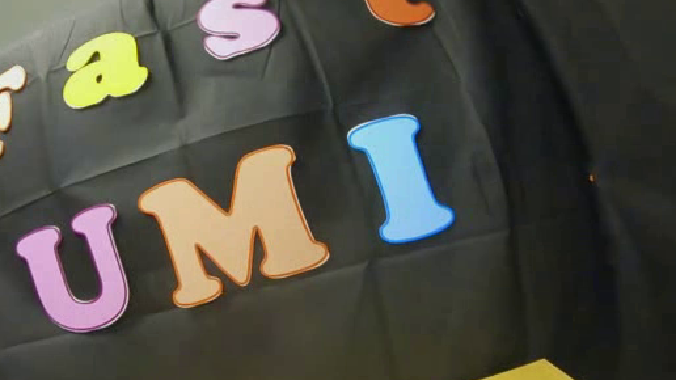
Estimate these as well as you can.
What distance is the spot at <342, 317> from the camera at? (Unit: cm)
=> 87.4 cm
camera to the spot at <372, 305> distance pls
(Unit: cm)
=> 88.3 cm
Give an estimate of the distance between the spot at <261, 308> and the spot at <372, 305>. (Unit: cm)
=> 23.8 cm
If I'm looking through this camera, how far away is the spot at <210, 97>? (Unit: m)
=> 0.974 m
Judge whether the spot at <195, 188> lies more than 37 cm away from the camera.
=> Yes
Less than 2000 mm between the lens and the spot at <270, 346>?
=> Yes
